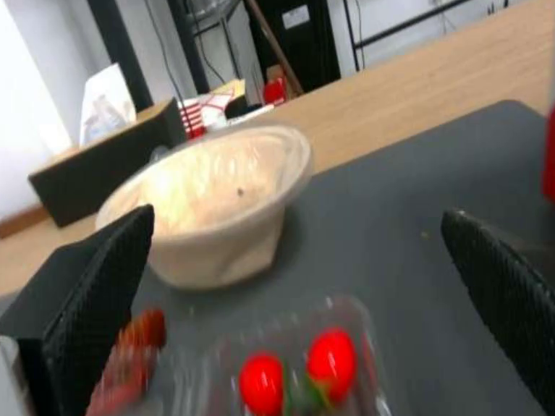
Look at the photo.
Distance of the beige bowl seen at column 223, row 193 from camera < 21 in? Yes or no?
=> Yes
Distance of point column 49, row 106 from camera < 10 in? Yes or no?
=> No
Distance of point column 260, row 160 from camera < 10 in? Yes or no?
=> No
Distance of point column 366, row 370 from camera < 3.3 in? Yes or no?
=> No
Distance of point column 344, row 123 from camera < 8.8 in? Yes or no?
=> No
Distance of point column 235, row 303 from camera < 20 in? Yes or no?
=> Yes
